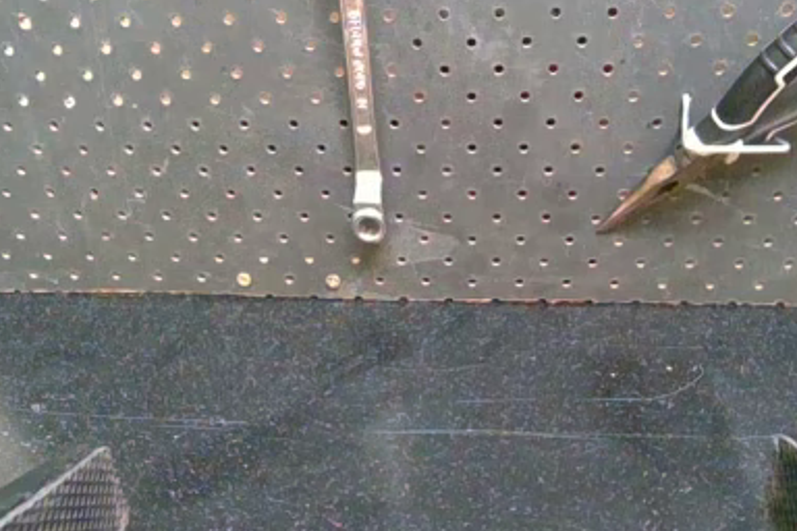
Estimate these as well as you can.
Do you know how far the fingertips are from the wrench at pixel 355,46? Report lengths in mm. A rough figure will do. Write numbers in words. Two hundred fifty-eight millimetres
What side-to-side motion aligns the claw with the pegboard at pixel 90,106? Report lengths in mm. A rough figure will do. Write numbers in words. Left by one hundred ninety-four millimetres
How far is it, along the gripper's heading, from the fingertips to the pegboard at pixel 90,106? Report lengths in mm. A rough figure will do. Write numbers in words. Two hundred sixty-two millimetres
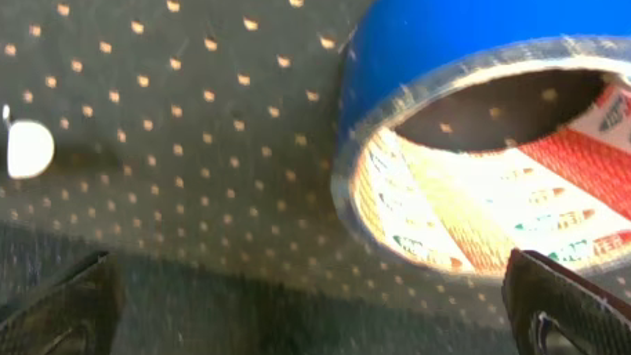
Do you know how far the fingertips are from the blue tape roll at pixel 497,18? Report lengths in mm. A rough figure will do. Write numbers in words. Sixty-six millimetres
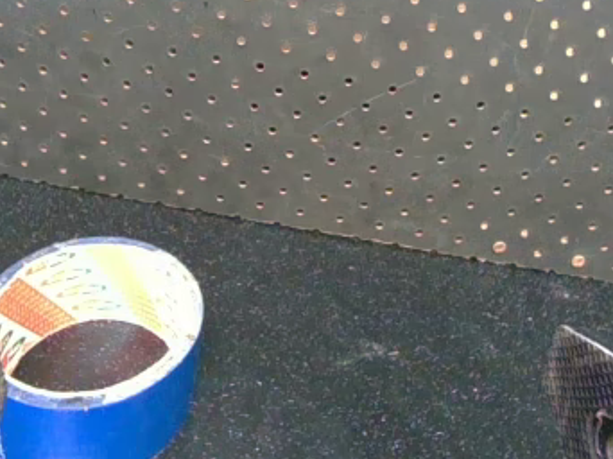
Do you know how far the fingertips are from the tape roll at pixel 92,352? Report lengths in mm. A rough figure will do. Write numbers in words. Two hundred eight millimetres
